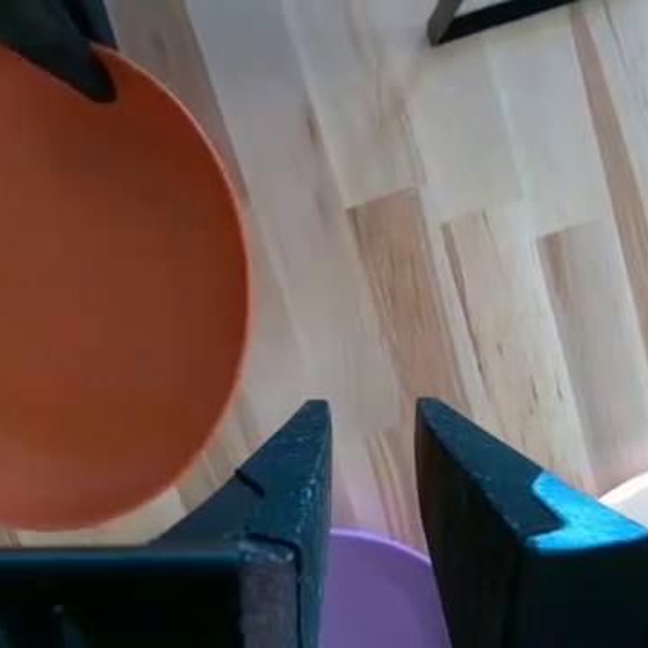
- After the gripper moves 0.3 m in its pointing direction, are the fingertips beyond the point level with the orange plate seen at (35,269)? Reply YES or NO.
- YES
- Is the straight-line distance from the robot's fingertips to the purple plate seen at (384,603) more than 0.19 m? Reply YES or NO.
- YES
- So in this shot, is the purple plate seen at (384,603) right or left of the orange plate seen at (35,269)?
- right
- To reach the purple plate seen at (384,603), which vertical direction in the picture must the orange plate seen at (35,269) travel?
- down
